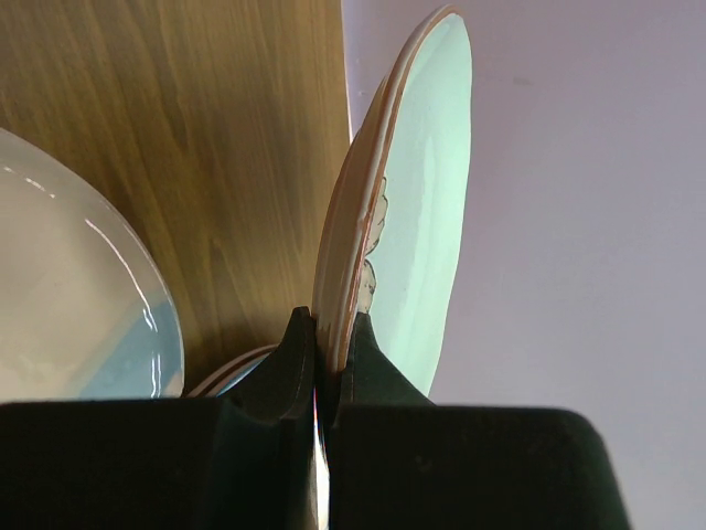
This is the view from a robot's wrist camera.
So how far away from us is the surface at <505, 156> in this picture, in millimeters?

Roughly 294mm.

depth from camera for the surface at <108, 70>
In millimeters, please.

Roughly 181mm.

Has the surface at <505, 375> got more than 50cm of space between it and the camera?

No.

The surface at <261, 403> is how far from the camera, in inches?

Roughly 3.0in.

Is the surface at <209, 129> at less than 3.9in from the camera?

No.

